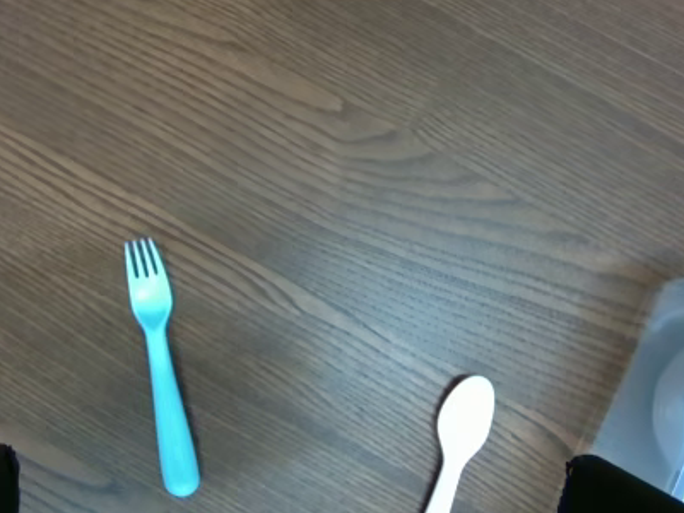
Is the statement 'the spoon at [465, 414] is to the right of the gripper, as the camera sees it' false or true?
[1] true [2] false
[1]
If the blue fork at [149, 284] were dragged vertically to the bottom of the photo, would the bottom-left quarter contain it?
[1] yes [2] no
[1]
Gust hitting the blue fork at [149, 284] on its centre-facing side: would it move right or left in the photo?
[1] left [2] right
[1]
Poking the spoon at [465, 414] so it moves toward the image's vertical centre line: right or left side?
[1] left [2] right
[2]
